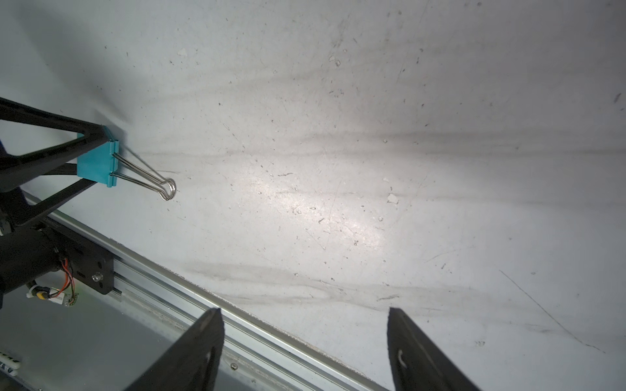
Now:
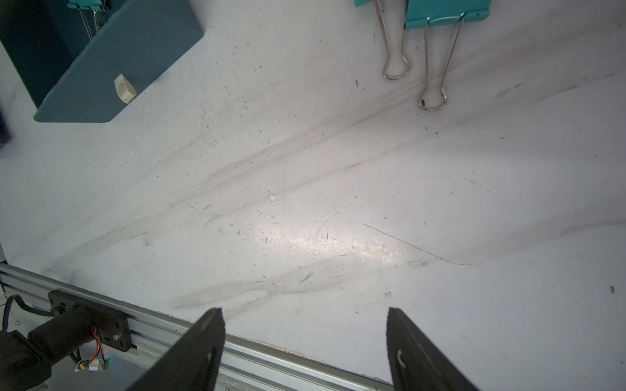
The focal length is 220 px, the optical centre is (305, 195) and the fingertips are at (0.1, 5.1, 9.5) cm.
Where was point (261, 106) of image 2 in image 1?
[444, 68]
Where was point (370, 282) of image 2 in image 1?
[467, 327]
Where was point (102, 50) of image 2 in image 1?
out of view
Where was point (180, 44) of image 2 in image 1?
out of view
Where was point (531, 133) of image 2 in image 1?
out of view
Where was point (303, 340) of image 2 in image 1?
[350, 350]
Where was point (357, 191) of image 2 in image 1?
[516, 233]
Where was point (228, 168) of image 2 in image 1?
[343, 137]
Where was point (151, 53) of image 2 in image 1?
out of view
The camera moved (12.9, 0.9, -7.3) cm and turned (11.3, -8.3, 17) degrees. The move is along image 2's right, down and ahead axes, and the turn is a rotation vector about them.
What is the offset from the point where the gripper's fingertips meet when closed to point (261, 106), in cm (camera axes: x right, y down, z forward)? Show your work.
In image 1: (444, 68)
Lens distortion: small
Without the rotation = (444, 68) rotated by (-11.3, 8.3, -17) degrees = (436, 74)
Shift in x = 436 - 261 = 175 px
Pixels from centre = 436 - 305 = 131 px
Depth = (focal length * move right - pixels from centre * move ahead) / shift = (220 * 12.9 - 131 * (-7.3)) / 175 = (2838 - (-956.3)) / 175 = 3794.3 / 175 = 21.7 cm
Right of the camera ~ -4.4 cm
Down from the camera ~ -8.3 cm
Offset = (right, down, depth) - fingertips = (-4.4, -8.3, 21.7) - (0.1, 5.1, 9.5) = (-4.5, -13.4, 12.2) cm
Is that point where the fingertips would close? no
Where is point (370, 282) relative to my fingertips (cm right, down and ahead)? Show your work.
In image 1: (467, 327)
Lens distortion: small
Without the rotation = (467, 327) rotated by (-11.3, 8.3, -17) degrees = (604, 343)
Shift in x = 604 - 370 = 234 px
Pixels from centre = 604 - 305 = 299 px
Depth = (focal length * move right - pixels from centre * move ahead) / shift = (220 * 12.9 - 299 * (-7.3)) / 234 = (2838 - (-2182.7)) / 234 = 5020.7 / 234 = 21.5 cm
Right of the camera ~ 6.4 cm
Down from the camera ~ 8.0 cm
Offset = (right, down, depth) - fingertips = (6.4, 8.0, 21.5) - (0.1, 5.1, 9.5) = (6.3, 2.9, 12.0) cm
Is that point where the fingertips would close? no
